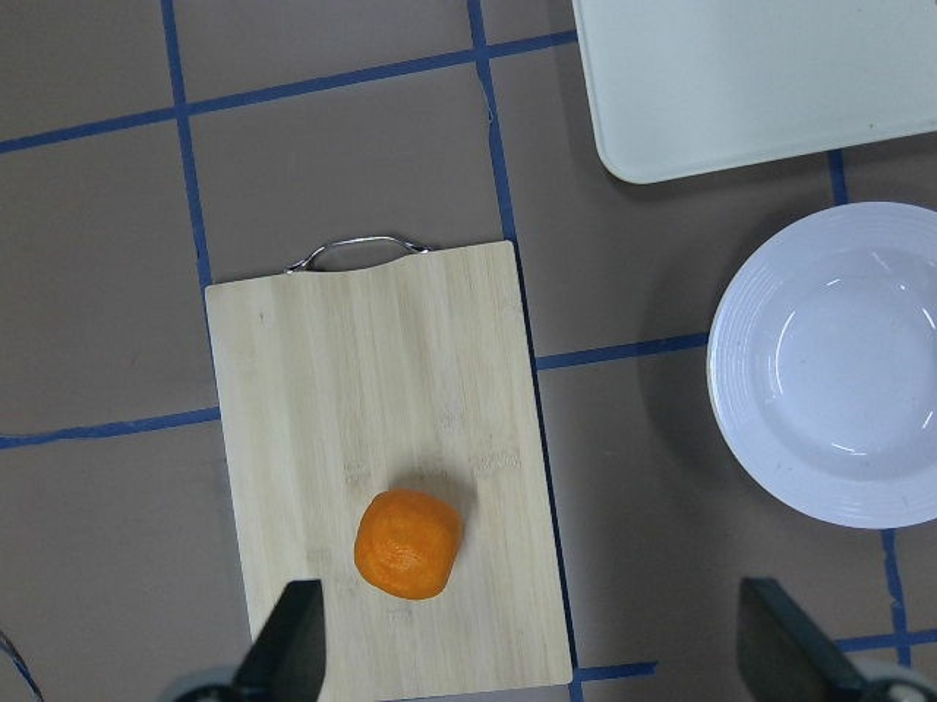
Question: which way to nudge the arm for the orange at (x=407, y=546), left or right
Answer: left

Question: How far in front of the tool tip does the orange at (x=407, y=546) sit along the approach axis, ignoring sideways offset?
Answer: 27.5 centimeters

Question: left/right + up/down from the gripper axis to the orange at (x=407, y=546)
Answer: left by 5.7 centimeters and down by 10.1 centimeters

